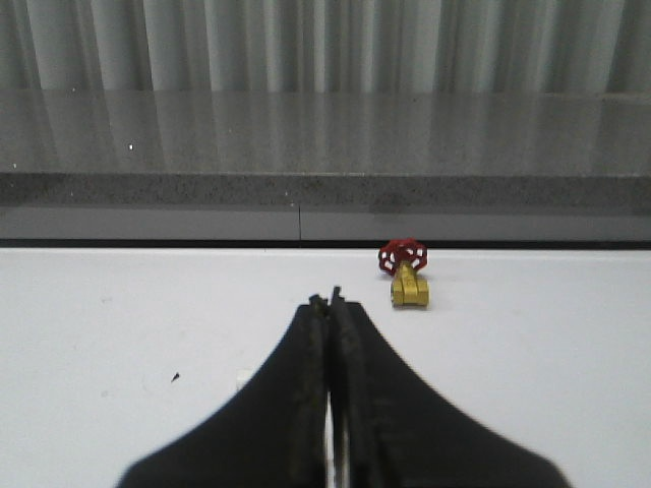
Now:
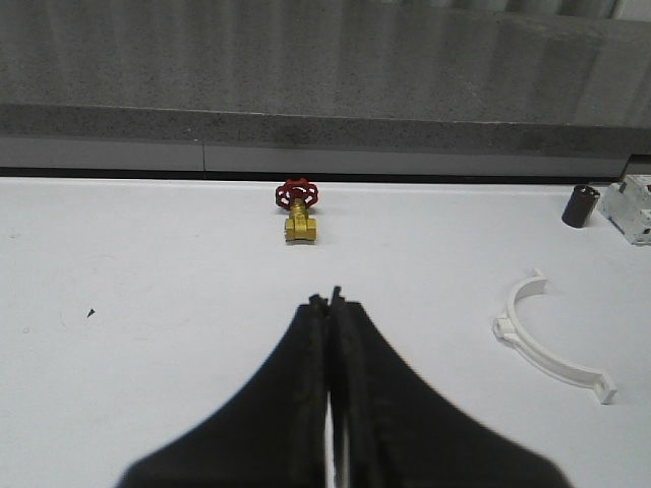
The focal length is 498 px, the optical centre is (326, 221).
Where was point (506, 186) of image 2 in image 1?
out of view
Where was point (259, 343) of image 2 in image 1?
hidden
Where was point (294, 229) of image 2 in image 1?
[403, 291]
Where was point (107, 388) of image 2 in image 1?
hidden
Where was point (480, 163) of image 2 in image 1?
[618, 224]
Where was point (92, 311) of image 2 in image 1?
[177, 375]
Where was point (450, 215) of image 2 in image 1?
[591, 281]
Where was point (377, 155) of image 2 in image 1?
[492, 217]
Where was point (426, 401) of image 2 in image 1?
on the gripper
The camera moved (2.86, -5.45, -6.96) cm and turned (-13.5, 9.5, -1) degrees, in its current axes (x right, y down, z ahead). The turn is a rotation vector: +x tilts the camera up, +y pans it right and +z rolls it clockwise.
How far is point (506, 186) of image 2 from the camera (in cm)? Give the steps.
Same point in image 1: out of view, so can't triangulate
Depth ≈ 70.6 cm
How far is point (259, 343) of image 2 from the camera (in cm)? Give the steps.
Same point in image 1: hidden, so can't triangulate
Depth ≈ 44.3 cm
